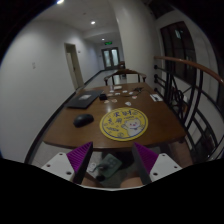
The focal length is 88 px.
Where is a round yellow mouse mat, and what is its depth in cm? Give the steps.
Location: (122, 124)
Edges: (100, 123), (147, 123)
Apparent size = 147 - 100 = 47 px
Real size: about 21.3 cm
Distance = focal length * real size / apparent size = 88 * 21.3 / 47 = 39.9 cm
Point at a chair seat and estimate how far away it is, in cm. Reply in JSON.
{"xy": [112, 170], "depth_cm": 83.6}
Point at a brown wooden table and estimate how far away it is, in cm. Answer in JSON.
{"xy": [150, 108], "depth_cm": 44.9}
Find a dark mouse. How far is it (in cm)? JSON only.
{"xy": [83, 120], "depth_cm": 41.3}
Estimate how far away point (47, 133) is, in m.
0.392
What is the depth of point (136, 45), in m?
1.223
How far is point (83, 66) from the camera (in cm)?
379.4
